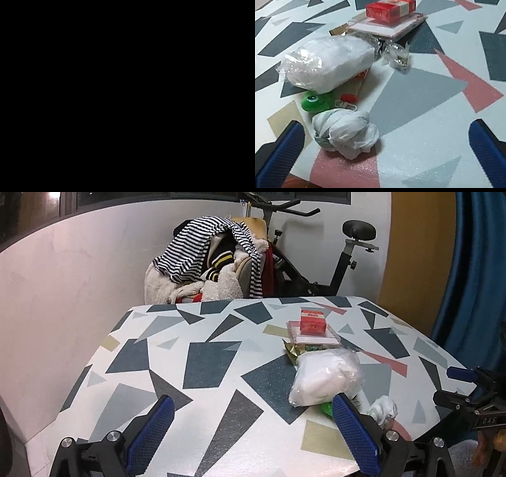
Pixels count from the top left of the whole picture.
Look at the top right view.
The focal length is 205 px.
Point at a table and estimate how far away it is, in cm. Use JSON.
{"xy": [504, 39], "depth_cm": 33.8}
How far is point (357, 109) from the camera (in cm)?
25.1
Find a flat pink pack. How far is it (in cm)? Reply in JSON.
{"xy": [387, 27], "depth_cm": 34.6}
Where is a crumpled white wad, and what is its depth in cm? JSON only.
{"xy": [347, 131], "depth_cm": 18.2}
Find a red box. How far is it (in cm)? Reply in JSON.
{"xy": [391, 9], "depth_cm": 34.5}
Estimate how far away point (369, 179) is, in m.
0.18
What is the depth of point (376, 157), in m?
0.20
